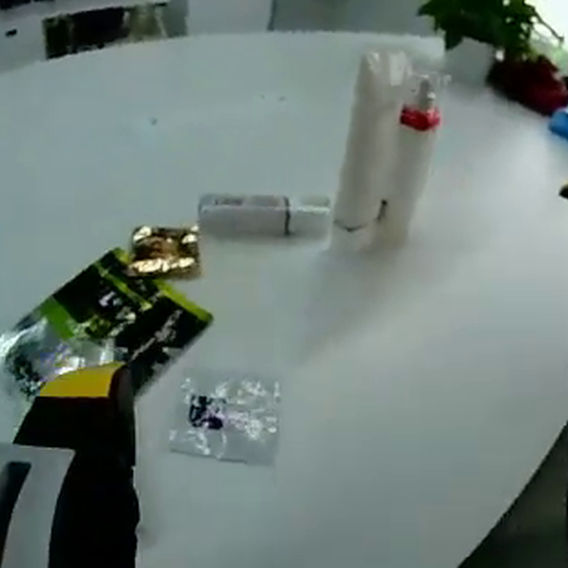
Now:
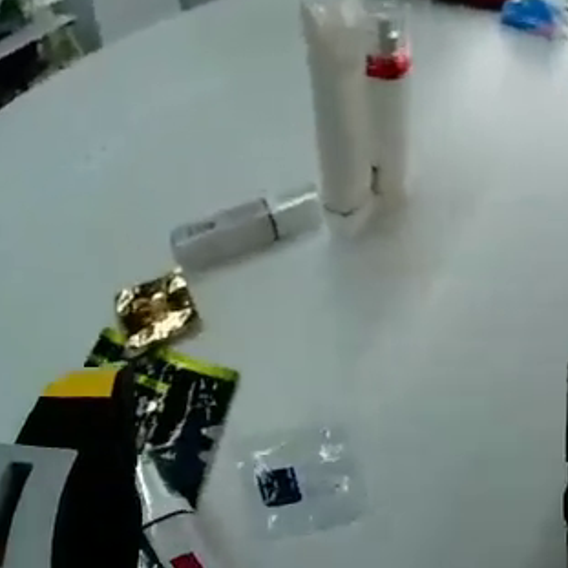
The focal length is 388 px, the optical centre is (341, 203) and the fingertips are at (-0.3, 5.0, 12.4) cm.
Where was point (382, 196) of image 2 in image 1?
[385, 227]
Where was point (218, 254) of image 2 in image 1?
[234, 228]
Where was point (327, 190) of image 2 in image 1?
[339, 208]
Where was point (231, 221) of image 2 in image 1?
[254, 205]
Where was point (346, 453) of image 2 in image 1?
[278, 408]
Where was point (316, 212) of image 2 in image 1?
[326, 223]
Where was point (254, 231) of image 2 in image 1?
[270, 220]
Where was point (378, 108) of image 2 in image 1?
[401, 153]
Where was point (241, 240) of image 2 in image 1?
[258, 223]
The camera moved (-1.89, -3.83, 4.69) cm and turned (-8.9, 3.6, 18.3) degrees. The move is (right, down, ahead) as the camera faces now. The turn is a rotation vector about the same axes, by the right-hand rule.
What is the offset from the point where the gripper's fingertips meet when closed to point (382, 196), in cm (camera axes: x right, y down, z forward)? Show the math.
In image 1: (385, 227)
Lens distortion: small
With the camera's turn undone = (385, 227) rotated by (8.9, -3.6, -18.3) degrees = (357, 156)
Parallax in y = 156 - 196 = -40 px
Pixels from centre = 156 - 203 = -47 px
Depth = (focal length × move down - pixels from centre × move ahead) / parallax = (388 × (-3.83) - (-47) × 4.69) / (-40) = (-1486.04 - (-220.43)) / (-40) = -1265.61 / (-40) = 31.6 cm
Right of the camera = (x - centre x) × depth / focal length = (382 - 341) × 31.6 / 388 = 3.3 cm
Down from the camera = (y - centre y) × depth / focal length = (196 - 203) × 31.6 / 388 = -0.6 cm
From the fingertips = (right, down, depth) - fingertips = (3.3, -0.6, 31.6) - (-0.3, 5.0, 12.4) = (3.6, -5.6, 19.2) cm
Between the fingers? no
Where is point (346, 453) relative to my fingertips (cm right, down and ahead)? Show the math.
In image 1: (278, 408)
Lens distortion: too large to triangulate
Depth ≈ 18.5 cm
Right of the camera ≈ 0.3 cm
Down from the camera ≈ 14.0 cm
From the fingertips = (right, down, depth) - fingertips = (0.3, 14.0, 18.5) - (-0.3, 5.0, 12.4) = (0.6, 9.0, 6.1) cm
Between the fingers? no
